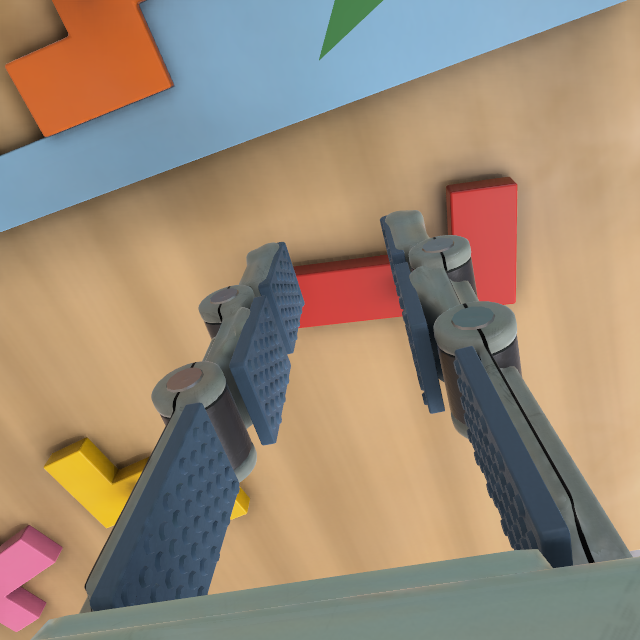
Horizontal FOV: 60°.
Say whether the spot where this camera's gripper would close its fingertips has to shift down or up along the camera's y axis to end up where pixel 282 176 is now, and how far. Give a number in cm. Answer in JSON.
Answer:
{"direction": "up", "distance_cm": 5.2}

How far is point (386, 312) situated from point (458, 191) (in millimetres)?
62

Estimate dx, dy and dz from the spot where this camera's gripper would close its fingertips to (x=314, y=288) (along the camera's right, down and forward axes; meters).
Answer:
(-0.009, -0.005, 0.080)

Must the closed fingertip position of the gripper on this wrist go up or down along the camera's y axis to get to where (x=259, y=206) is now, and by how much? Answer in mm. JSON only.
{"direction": "up", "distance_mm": 40}

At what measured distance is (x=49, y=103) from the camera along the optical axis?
0.679 feet

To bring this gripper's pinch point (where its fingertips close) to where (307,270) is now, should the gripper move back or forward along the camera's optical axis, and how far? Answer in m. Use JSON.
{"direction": "forward", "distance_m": 0.080}

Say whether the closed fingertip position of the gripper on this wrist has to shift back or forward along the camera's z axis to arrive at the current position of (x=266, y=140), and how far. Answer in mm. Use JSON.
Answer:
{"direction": "forward", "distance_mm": 61}

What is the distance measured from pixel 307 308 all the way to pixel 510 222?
0.095 meters

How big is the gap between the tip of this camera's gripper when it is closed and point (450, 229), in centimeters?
8.8

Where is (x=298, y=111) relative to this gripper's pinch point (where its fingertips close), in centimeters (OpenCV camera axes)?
(-1.4, -6.8, 3.7)

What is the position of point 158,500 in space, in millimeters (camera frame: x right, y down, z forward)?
(-26, 29, 91)

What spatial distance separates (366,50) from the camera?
0.197 meters

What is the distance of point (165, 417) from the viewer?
0.385 ft

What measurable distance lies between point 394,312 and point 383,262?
24mm

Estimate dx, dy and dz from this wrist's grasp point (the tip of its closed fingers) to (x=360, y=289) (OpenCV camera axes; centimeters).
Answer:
(1.2, -0.4, 7.9)

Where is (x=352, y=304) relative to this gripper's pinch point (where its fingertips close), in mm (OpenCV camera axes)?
(9, 3, 83)

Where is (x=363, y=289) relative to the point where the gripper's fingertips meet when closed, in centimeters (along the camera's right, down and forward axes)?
(1.3, -0.4, 7.9)

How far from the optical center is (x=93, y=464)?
1.010 ft

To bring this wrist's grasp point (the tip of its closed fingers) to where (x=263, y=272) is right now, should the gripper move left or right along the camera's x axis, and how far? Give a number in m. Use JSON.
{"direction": "left", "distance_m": 0.023}

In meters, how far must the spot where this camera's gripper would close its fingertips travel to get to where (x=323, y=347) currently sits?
0.111
